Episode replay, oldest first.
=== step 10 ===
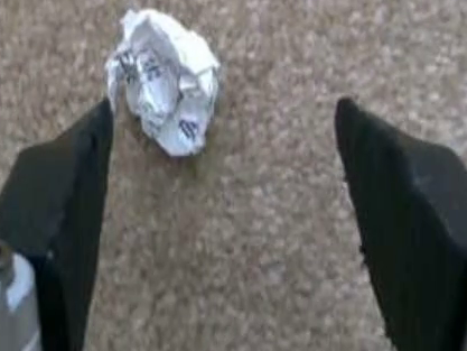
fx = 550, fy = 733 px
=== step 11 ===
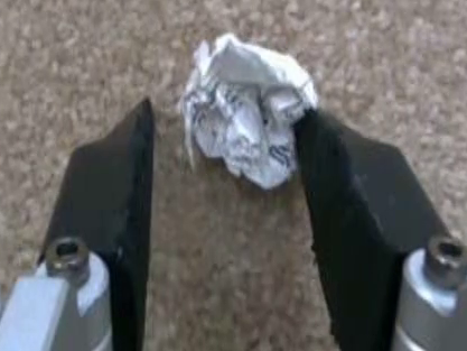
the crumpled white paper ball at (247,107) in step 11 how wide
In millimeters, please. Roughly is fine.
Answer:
Roughly 28 millimetres.
